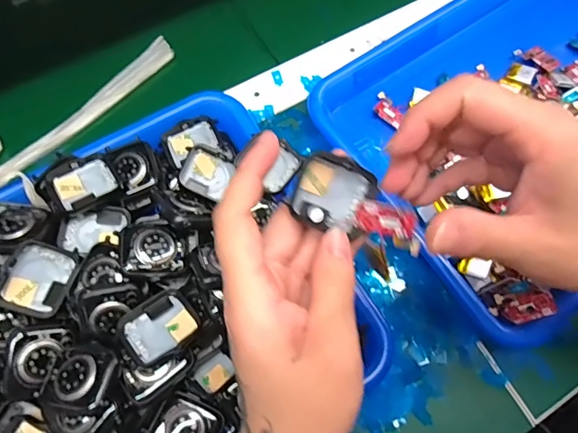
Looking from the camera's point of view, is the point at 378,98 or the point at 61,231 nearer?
the point at 61,231

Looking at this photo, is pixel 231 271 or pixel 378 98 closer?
pixel 231 271

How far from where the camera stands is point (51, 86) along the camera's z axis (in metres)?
1.02

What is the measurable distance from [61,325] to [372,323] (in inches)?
7.84

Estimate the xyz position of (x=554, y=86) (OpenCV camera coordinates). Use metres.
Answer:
(0.230, -0.113, 0.371)

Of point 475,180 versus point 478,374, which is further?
point 478,374

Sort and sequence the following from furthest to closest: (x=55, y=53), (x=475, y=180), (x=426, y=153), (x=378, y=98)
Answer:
(x=55, y=53) > (x=378, y=98) > (x=475, y=180) > (x=426, y=153)

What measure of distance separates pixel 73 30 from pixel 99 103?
2.446 ft

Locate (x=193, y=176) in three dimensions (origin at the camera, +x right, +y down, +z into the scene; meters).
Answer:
(-0.068, -0.030, 0.329)

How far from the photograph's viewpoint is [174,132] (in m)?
0.35

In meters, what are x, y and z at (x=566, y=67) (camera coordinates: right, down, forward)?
(0.248, -0.133, 0.382)

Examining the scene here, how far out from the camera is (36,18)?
3.071 ft

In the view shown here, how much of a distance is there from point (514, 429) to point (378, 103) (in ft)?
0.86

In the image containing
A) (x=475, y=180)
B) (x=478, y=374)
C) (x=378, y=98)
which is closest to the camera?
(x=475, y=180)

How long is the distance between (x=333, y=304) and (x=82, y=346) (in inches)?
6.54

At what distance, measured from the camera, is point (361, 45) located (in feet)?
1.31

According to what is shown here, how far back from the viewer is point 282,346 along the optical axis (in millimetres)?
193

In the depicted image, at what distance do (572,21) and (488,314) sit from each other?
0.31 m

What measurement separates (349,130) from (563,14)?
256 millimetres

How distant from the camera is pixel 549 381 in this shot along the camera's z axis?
1.029ft

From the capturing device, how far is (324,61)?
399 millimetres

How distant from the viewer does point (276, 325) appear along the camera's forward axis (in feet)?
0.63

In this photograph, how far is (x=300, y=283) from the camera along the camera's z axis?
0.759ft
